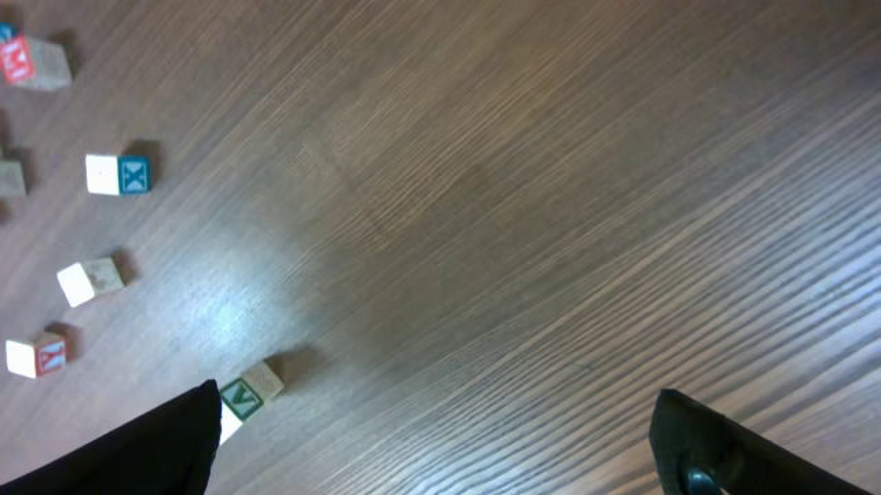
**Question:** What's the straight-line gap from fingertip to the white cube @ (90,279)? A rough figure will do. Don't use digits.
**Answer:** forty centimetres

